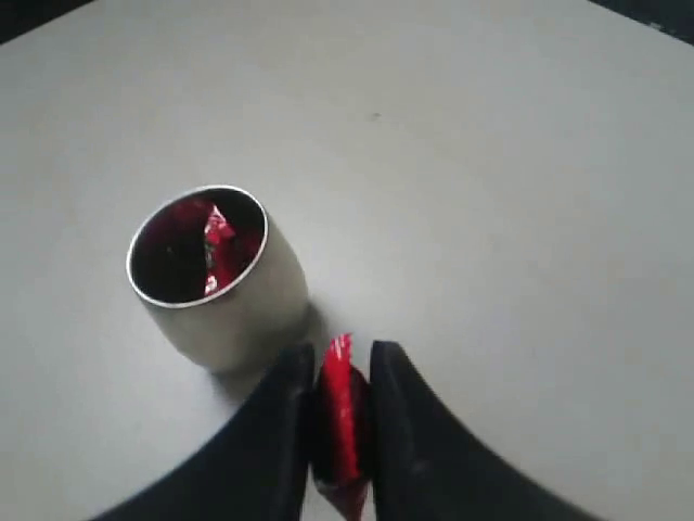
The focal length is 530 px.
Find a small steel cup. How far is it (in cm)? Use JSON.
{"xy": [232, 330], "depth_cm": 23.7}
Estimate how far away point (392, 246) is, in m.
0.311
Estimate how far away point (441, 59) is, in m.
0.409
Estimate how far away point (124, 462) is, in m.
0.264
